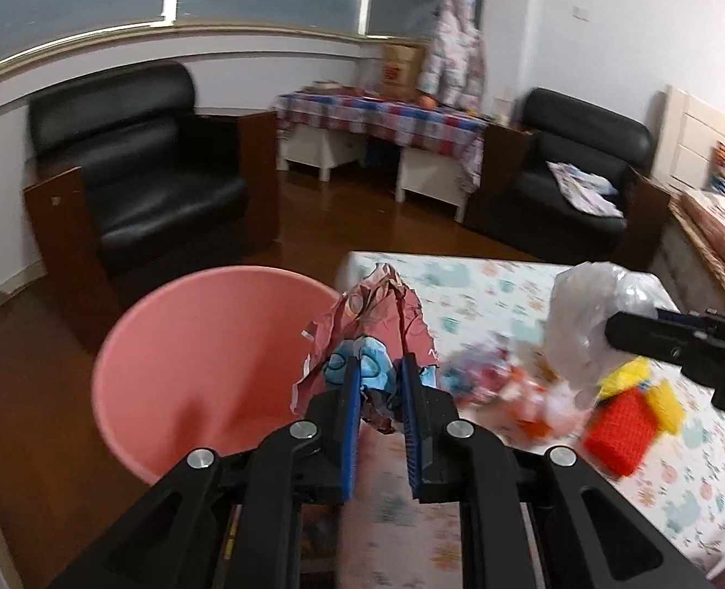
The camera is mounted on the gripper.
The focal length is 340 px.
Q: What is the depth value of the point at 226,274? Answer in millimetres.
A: about 310 mm
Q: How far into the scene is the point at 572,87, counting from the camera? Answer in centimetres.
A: about 142.6 cm
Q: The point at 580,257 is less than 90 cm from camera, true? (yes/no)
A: no
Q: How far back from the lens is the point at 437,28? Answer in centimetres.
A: about 136.4 cm
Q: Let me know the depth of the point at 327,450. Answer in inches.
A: about 3.1 in
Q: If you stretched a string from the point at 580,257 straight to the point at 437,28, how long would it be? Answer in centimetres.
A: about 140.3 cm
